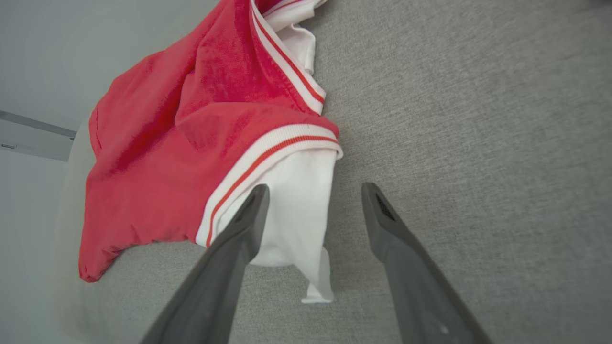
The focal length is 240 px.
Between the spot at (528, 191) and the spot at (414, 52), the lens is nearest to the spot at (528, 191).
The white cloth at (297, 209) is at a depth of 107 mm.
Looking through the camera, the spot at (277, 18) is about 171 mm away.
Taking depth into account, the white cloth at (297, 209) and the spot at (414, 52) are 115 mm apart.
